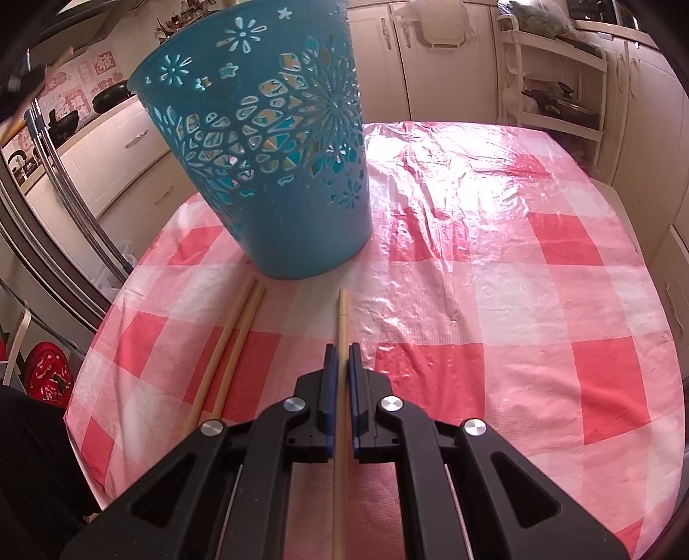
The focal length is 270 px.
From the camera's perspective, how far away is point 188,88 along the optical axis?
6.9 centimetres

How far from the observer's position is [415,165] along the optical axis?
0.239m

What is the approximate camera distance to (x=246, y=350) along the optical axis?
0.148 metres

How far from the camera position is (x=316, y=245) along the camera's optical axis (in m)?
0.155

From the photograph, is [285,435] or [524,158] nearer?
[285,435]

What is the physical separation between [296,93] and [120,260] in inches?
26.00

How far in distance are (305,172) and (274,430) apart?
4.25 inches

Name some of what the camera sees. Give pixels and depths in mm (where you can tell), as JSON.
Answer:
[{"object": "red-and-white checked table", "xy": [495, 275], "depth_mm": 141}, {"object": "dark sleeve", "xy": [39, 452]}, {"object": "teal cut-out basket", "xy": [275, 159], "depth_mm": 105}]

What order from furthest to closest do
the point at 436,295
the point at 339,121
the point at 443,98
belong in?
the point at 443,98
the point at 436,295
the point at 339,121

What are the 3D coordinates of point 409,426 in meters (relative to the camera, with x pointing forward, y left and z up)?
(0.067, -0.019, -0.039)

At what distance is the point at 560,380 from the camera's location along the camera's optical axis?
3.61 inches

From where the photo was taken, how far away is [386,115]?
918 millimetres

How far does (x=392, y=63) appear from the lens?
0.723m

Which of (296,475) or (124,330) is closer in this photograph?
(296,475)

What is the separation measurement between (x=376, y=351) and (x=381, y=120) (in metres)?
1.109

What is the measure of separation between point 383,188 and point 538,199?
142 millimetres

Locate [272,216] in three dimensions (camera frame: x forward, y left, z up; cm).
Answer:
(13.1, 3.7, 3.8)

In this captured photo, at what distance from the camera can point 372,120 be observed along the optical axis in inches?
37.76
